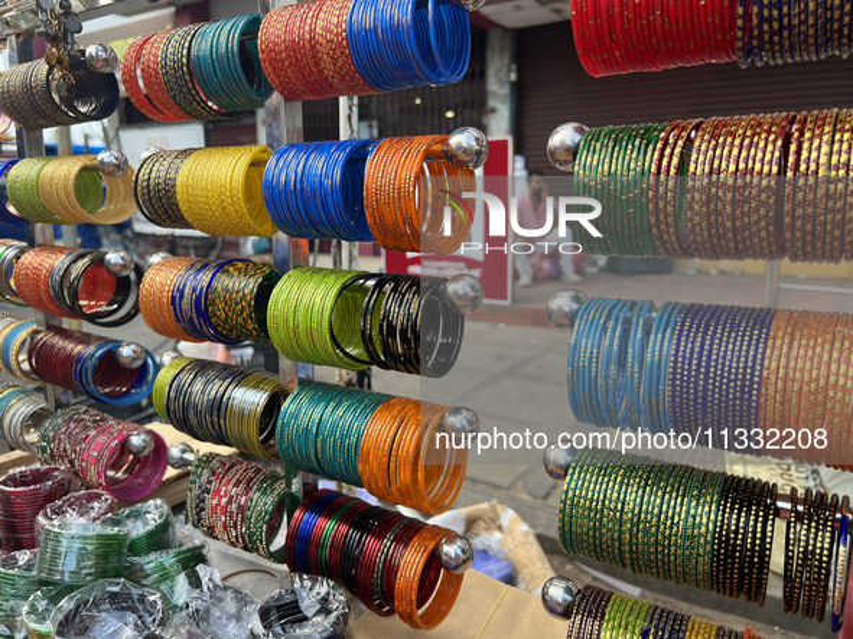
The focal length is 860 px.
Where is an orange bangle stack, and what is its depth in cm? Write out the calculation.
Pixel: (808, 387)
Edge pixels: (807, 460), (808, 312)
Size in pixels = sqrt((808 - 807)**2 + (460 - 312)**2) = 148 px
True size ~ 7.1 cm
Distance = focal length * true size / size in pixels = 860 * 7.1 / 148 = 41.3 cm
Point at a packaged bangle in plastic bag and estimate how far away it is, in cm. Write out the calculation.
Pixel: (171, 573)
Edge pixels: (124, 574), (208, 563)
Size in pixels = sqrt((208 - 124)**2 + (574 - 563)**2) = 85 px
True size ~ 6.1 cm
Distance = focal length * true size / size in pixels = 860 * 6.1 / 85 = 61.7 cm
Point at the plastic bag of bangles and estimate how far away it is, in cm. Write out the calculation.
Pixel: (75, 509)
Edge pixels: (36, 522), (114, 498)
Size in pixels = sqrt((114 - 36)**2 + (522 - 498)**2) = 82 px
True size ~ 6.3 cm
Distance = focal length * true size / size in pixels = 860 * 6.3 / 82 = 66.1 cm
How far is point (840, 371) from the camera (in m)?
0.405
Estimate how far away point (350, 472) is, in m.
0.553
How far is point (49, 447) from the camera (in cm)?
75.2
